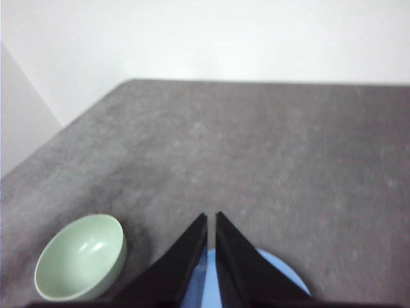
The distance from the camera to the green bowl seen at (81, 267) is 0.49 metres.
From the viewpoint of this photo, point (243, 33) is 0.76 metres away.
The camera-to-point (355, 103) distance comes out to 0.64 metres.
